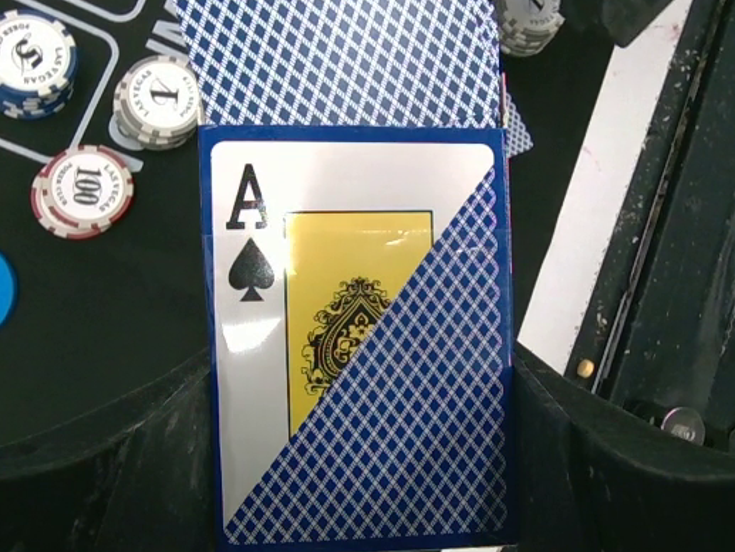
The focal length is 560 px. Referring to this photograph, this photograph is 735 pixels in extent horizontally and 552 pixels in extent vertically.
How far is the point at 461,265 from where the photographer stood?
0.11 m

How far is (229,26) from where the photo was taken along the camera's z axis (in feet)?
0.35

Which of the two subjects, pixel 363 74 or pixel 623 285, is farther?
pixel 623 285

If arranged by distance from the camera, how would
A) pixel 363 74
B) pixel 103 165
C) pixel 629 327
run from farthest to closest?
pixel 629 327 → pixel 103 165 → pixel 363 74

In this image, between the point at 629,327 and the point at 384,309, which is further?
the point at 629,327

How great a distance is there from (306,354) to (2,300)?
0.725 feet

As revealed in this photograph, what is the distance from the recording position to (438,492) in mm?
108

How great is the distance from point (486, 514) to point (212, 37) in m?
0.11

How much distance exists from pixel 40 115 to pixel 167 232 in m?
0.08

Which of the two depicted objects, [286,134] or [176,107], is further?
[176,107]

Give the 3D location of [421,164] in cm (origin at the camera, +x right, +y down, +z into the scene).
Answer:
(1.0, -2.1, 10.6)

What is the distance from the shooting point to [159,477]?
83 mm

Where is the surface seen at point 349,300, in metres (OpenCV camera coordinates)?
(-0.003, 0.005, 0.107)

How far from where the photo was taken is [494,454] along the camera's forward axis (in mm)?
108

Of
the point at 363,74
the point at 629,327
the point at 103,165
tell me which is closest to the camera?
the point at 363,74

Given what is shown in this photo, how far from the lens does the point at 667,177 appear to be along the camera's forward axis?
1.101 feet

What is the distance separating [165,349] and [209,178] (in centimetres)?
19.2

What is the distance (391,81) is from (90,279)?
0.22 metres

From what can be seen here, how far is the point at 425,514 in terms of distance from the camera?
10.9 centimetres

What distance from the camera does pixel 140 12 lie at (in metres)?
0.29

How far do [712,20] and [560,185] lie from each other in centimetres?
16.1

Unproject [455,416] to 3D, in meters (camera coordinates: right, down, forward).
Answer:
(0.017, 0.027, 0.108)

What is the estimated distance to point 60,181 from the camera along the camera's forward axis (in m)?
0.27
